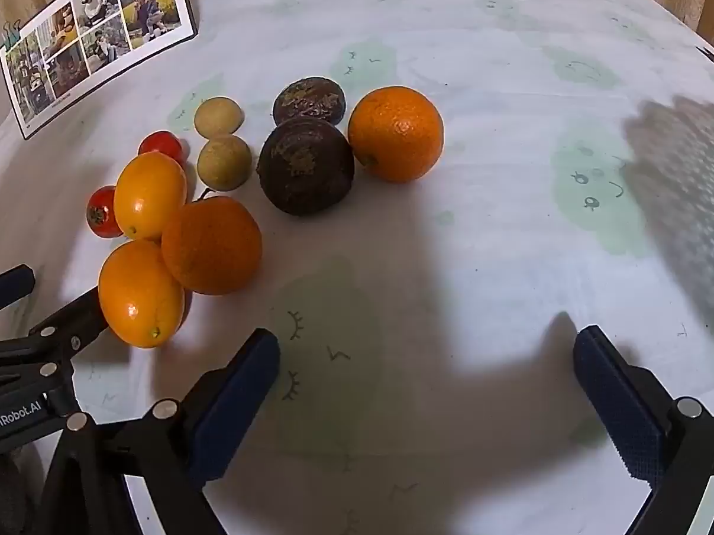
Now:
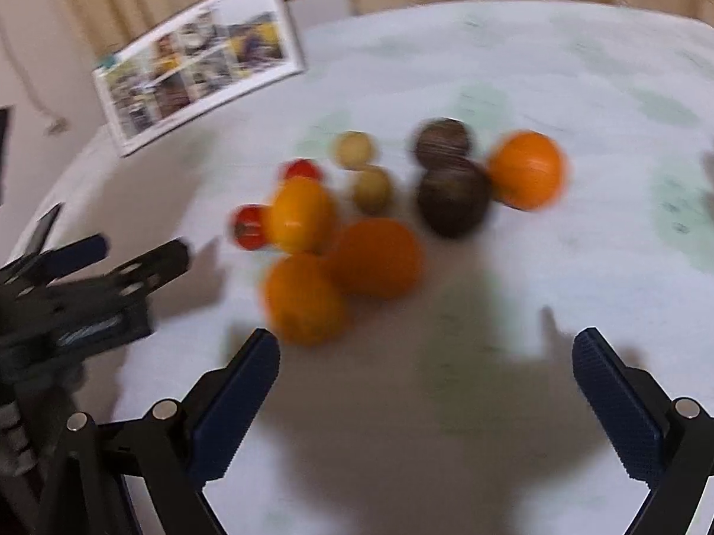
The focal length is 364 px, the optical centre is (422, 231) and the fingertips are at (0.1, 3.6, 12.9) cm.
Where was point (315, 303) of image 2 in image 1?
[148, 298]
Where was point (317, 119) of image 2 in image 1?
[195, 85]
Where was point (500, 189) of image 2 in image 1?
[359, 156]
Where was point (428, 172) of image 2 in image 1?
[279, 139]
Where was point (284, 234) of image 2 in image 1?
[128, 218]
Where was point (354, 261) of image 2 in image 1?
[182, 249]
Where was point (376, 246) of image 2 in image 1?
[205, 230]
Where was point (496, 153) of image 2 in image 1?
[355, 113]
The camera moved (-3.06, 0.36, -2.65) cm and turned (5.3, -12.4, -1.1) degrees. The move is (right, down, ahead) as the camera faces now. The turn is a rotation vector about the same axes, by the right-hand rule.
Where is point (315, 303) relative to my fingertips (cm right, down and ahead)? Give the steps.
Match in image 1: (148, 298)
Lens distortion: too large to triangulate
Estimated depth ≈ 13.9 cm
Right of the camera ≈ -4.3 cm
Down from the camera ≈ 2.9 cm
From the fingertips = (right, down, depth) - fingertips = (-4.3, 2.9, 13.9) - (0.1, 3.6, 12.9) = (-4.4, -0.7, 1.0) cm
Would the fingertips close on that exact spot? maybe
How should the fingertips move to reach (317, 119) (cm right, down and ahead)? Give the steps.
Match in image 1: (195, 85)
Lens distortion: too large to triangulate
Estimated depth ≈ 29.6 cm
Right of the camera ≈ -9.0 cm
Down from the camera ≈ -9.7 cm
From the fingertips = (right, down, depth) - fingertips = (-9.0, -9.7, 29.6) - (0.1, 3.6, 12.9) = (-9.1, -13.3, 16.7) cm
Would the fingertips close on that exact spot? no
